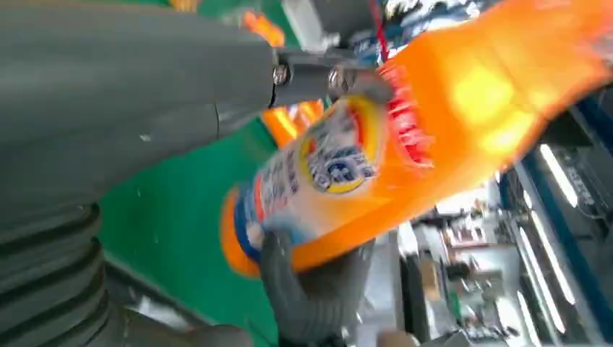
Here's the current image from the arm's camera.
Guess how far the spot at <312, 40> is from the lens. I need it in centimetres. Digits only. 104.6
